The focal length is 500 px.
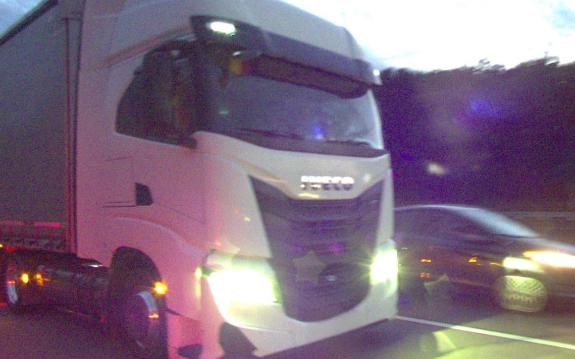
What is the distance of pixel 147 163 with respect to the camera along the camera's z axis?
587 cm

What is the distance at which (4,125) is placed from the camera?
795 cm

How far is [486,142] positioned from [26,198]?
37124 mm

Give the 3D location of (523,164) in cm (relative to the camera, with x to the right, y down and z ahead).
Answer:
(1840, -116, 3743)

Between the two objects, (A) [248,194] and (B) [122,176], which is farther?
(A) [248,194]

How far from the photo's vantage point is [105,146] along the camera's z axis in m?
5.72

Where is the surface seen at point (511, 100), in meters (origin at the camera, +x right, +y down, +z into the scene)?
(18.65, -6.48, 40.26)

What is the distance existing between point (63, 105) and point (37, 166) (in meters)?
1.48

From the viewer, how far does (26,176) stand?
721 cm

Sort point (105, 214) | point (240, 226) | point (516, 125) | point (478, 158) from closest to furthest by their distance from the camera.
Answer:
point (105, 214) < point (240, 226) < point (516, 125) < point (478, 158)

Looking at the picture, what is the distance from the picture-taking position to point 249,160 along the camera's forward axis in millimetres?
6698

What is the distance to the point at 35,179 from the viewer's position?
6.92 metres

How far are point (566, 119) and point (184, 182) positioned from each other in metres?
37.3

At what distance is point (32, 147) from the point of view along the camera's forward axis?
23.2 ft

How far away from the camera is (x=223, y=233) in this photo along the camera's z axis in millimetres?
6371

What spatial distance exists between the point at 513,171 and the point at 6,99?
37.0 metres

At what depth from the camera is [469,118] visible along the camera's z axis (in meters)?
41.9

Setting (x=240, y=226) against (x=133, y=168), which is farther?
(x=240, y=226)

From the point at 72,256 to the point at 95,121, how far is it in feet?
7.82

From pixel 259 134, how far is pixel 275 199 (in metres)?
0.90

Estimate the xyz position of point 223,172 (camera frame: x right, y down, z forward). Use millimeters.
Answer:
(-776, -76, 6407)

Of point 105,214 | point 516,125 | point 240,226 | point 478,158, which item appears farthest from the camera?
point 478,158

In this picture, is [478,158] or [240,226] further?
[478,158]
